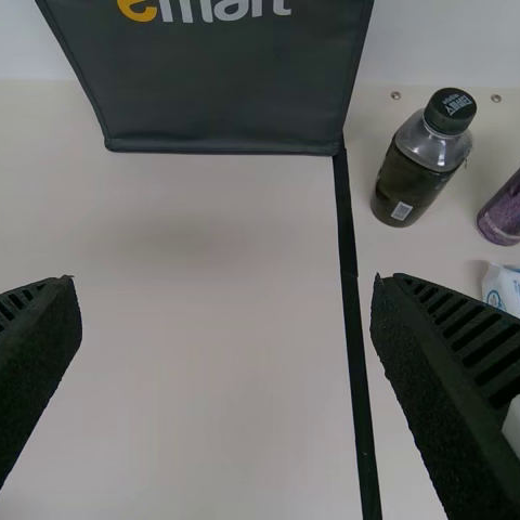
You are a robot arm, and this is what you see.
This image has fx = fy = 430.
**To group a napkin with the black strip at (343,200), which side of the photo, left or right, should it be placed on?
a. right
b. left**
a

**Which side of the black strip needs a block so the dark bottle at (432,143) can't slide sideways into it, left or right, from the camera's view?
a. left
b. right**
b

**With the camera held level facing north, which way from centre lies the dark bottle at (432,143), east or west?
a. west
b. east**
b

